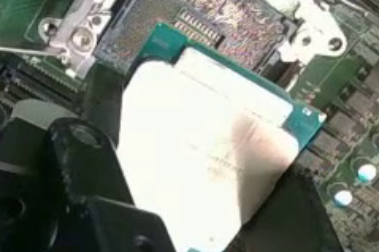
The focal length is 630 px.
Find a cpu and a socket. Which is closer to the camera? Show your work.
Cpu: pixel (203, 159), depth ≈ 14.4 cm
Socket: pixel (203, 0), depth ≈ 23.2 cm
Comparison: 14.4 < 23.2
Answer: cpu
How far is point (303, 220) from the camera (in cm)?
13.5
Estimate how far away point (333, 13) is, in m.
0.238
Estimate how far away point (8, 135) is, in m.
0.112
